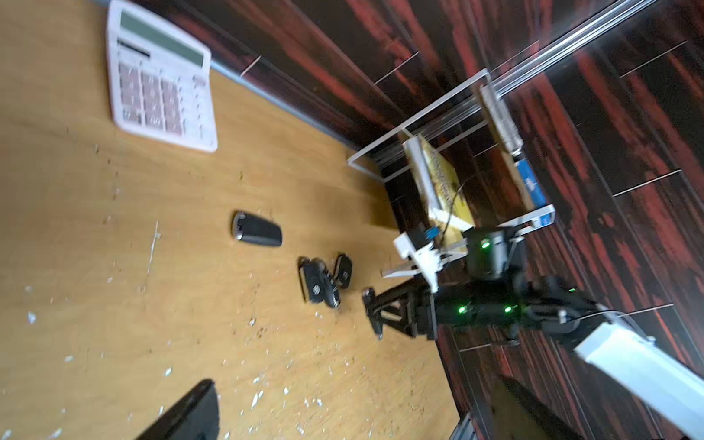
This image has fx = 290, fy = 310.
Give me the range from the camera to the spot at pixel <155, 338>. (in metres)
0.275
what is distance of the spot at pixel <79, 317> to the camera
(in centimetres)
23.8
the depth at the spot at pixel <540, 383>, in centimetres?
66.7
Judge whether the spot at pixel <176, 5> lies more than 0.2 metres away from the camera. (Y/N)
Y
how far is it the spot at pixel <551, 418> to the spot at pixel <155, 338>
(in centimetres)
31.8
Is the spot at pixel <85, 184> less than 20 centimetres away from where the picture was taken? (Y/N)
N
